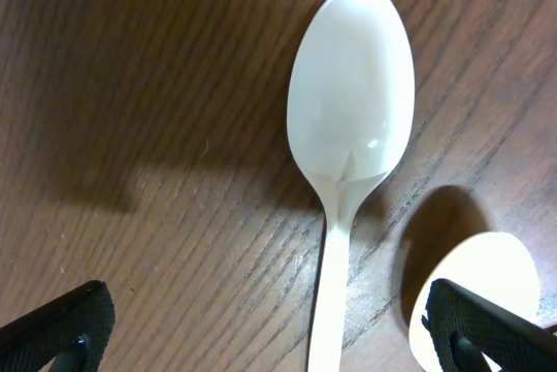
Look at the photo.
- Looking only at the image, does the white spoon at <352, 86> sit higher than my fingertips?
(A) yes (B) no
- A
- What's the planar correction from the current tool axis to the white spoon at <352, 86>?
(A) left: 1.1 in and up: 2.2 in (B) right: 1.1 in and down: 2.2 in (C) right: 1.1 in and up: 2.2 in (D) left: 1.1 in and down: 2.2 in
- C
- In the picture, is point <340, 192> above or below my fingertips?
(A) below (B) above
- B
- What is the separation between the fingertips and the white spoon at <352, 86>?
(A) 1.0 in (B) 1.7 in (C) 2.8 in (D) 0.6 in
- C
